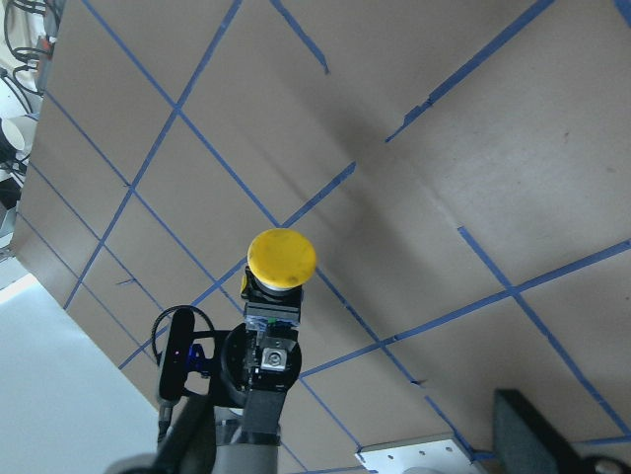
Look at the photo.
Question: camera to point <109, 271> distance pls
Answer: 1.056 meters, roughly.

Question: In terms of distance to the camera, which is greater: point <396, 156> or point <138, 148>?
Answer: I'd go with point <138, 148>.

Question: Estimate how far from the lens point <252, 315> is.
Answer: That's 0.468 meters.

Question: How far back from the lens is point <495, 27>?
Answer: Depth: 0.420 meters.

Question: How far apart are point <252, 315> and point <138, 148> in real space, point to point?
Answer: Straight line: 0.450 meters.

